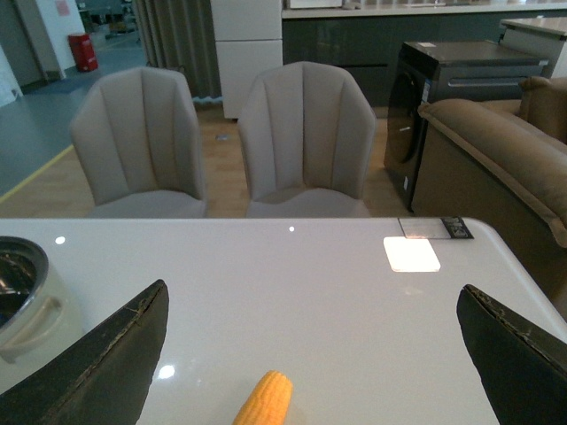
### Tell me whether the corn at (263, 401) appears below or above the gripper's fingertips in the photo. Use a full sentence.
The corn at (263, 401) appears below the gripper's fingertips in the photo.

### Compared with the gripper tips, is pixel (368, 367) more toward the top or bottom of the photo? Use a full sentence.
Pixel (368, 367) is nearer the bottom of the photo than the gripper tips.

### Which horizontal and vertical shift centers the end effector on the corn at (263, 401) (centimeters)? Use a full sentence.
Aligning the claw with the corn at (263, 401) in the gripper frame takes 3.0 centimetres left and 28.6 centimetres down.

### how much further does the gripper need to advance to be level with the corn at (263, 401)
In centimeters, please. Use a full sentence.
The forward distance from the fingertips along the tool axis to the corn at (263, 401) is 14.8 centimetres.

